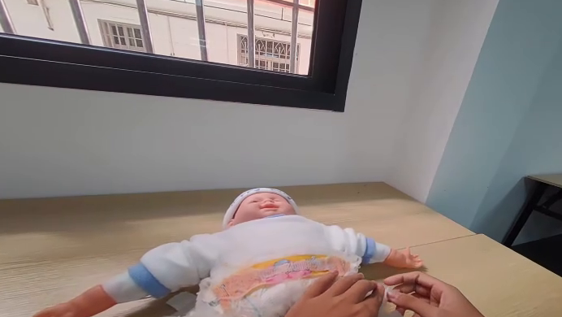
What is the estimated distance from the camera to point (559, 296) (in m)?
0.29

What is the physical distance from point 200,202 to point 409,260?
2.163ft

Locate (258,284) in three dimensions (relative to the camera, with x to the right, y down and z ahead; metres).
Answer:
(-0.021, 0.160, 0.250)

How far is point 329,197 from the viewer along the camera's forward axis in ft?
2.33

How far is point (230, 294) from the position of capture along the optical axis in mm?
248

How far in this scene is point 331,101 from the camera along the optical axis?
710mm

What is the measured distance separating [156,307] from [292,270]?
20.0cm

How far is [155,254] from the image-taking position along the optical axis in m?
0.36

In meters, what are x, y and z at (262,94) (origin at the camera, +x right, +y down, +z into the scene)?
(-0.035, -0.201, 0.703)

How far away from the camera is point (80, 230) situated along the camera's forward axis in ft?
1.96

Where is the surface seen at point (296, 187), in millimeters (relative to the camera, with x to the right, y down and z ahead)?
(48, 117, 787)

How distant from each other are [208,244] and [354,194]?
1.492ft

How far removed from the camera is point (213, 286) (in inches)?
10.72

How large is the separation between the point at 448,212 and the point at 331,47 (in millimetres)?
677

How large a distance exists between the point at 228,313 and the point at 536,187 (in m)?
1.50

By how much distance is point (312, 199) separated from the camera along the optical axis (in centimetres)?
70.7

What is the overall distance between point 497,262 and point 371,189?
0.40m

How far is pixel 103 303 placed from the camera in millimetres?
320
